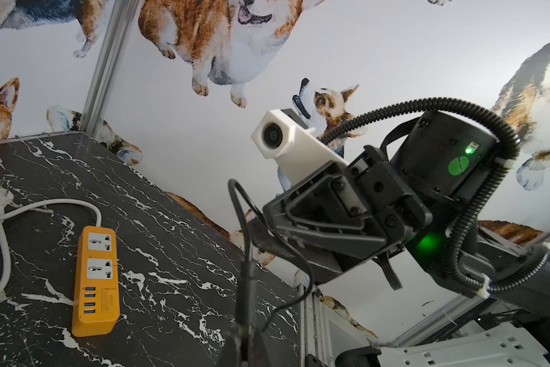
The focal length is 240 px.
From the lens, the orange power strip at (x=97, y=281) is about 34.7 cm away.
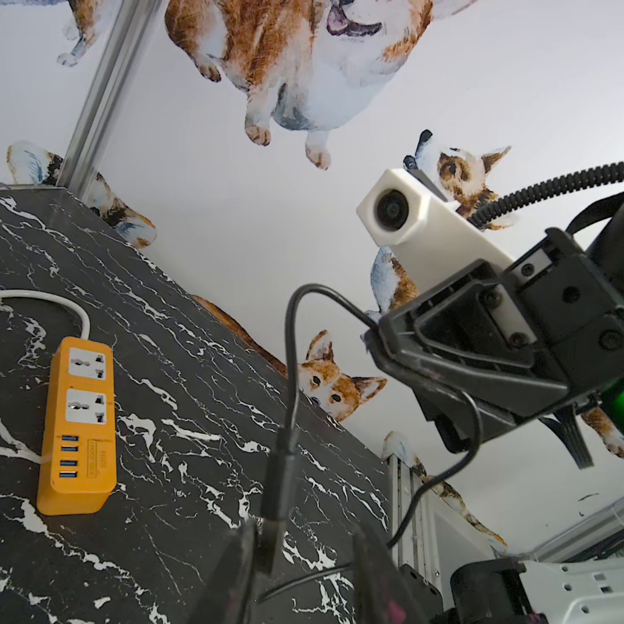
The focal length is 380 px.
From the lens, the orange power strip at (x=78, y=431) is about 32.6 cm away.
